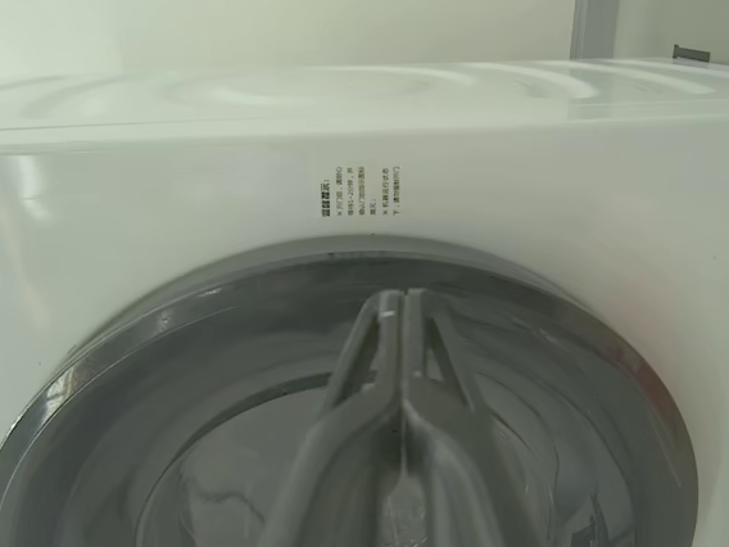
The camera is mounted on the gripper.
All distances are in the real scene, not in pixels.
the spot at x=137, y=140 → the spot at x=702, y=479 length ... 48.3cm.
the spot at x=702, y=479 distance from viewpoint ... 48.3cm.
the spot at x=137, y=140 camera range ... 37.6cm.
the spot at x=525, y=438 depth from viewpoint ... 42.0cm.
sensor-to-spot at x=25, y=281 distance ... 39.7cm.
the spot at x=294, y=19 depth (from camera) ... 94.1cm.
